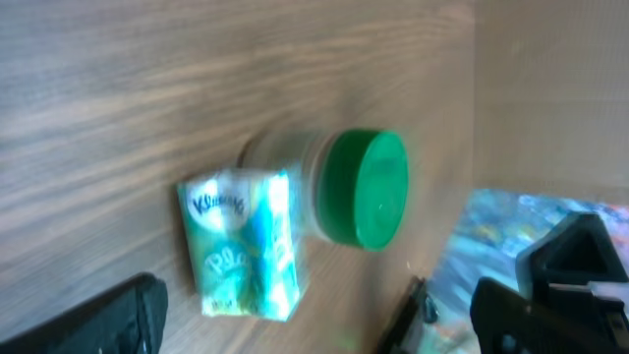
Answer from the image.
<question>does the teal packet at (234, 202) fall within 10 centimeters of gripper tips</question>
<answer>Yes</answer>
